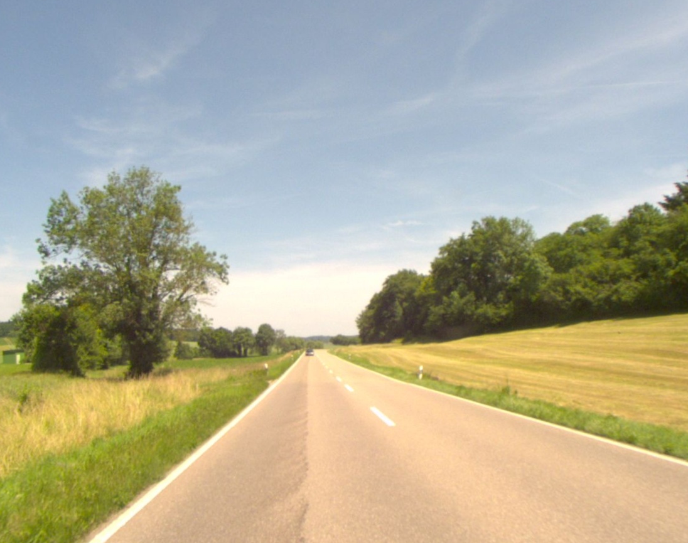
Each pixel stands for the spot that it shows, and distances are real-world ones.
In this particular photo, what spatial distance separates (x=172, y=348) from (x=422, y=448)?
2020 inches

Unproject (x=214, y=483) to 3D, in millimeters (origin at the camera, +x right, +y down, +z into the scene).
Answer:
(-1759, 2820, 7194)

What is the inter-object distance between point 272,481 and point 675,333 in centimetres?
5835

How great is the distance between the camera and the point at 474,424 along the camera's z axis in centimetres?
1294

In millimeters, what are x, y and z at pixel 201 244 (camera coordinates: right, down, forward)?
(-16403, -2943, 64779)

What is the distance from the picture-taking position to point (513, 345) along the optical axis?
7029 cm

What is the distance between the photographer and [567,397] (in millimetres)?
28682

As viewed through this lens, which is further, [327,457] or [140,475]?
[327,457]

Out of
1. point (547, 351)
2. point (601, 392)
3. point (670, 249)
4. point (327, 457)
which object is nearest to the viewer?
point (327, 457)

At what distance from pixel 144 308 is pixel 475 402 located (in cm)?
4206

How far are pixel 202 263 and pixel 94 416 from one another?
138 ft

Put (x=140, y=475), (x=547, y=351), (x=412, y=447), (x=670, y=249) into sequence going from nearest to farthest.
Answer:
(x=140, y=475) < (x=412, y=447) < (x=547, y=351) < (x=670, y=249)

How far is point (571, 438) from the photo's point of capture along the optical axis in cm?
1097

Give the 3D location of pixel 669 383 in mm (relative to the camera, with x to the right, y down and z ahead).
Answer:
(17469, 6187, 31661)

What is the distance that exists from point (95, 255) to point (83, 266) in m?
1.97

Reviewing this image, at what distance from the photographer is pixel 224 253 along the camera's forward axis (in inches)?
2407

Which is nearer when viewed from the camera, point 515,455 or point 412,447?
point 515,455

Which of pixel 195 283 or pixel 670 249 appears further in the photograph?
pixel 670 249

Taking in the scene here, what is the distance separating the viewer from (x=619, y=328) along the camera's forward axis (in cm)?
7129

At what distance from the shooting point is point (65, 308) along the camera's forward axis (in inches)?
2395

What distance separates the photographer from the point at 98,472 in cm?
728

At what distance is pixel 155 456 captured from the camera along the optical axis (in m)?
8.31

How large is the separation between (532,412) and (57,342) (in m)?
59.1
